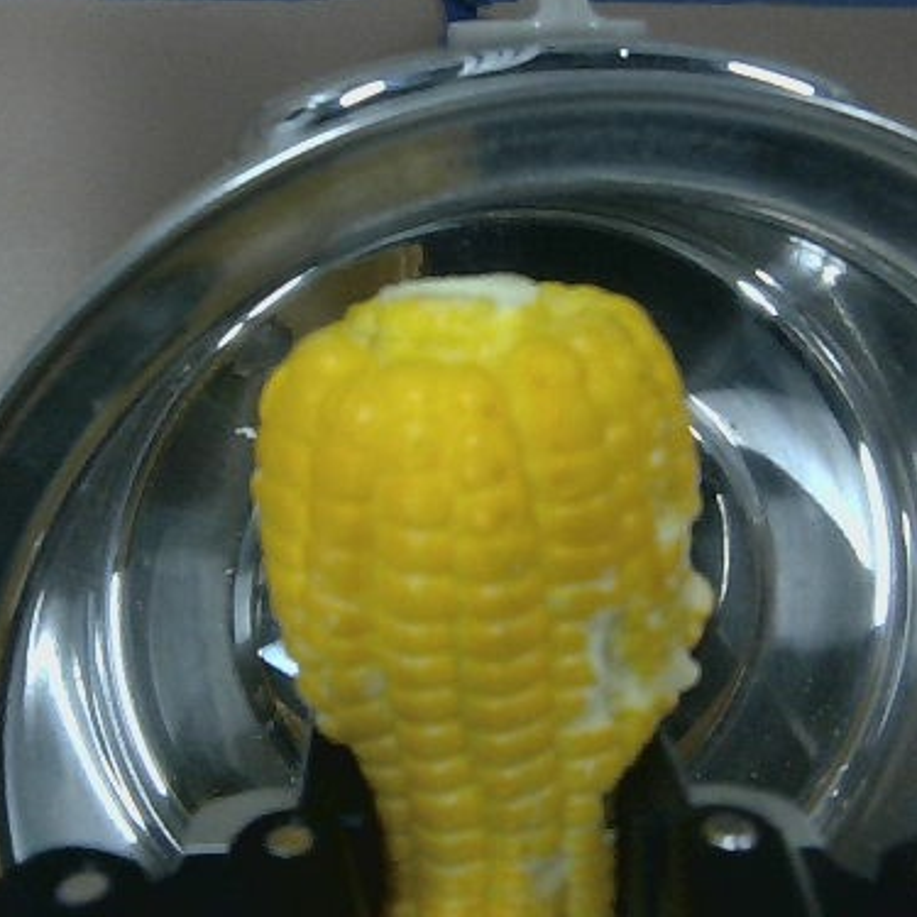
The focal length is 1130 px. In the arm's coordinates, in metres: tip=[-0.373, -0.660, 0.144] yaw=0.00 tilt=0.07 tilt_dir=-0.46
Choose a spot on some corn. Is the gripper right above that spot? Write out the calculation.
Corn: at (480, 470)
Where the gripper would land: (473, 740)
Offset right in the image: about -0.003 m
Offset up in the image: about 0.047 m
Image right, in the arm's axes = (cos(yaw), sin(yaw)) = (cos(0.00), sin(0.00)) = (1.000, 0.000)
Image up, in the arm's axes = (-sin(yaw), cos(yaw)) = (0.000, 1.000)
Move = offset right * image right + offset up * image up = -0.003 * (1.000, 0.000) + 0.047 * (0.000, 1.000) = (-0.003, 0.047) m
Target = tip + move = (-0.373, -0.660) + (-0.003, 0.047) = (-0.376, -0.613) m
Length of the move = sqrt((-0.003)^2 + 0.047^2) = 0.047 m
Lined up (within 0.02 m)? 0.047 >= 0.02, so no
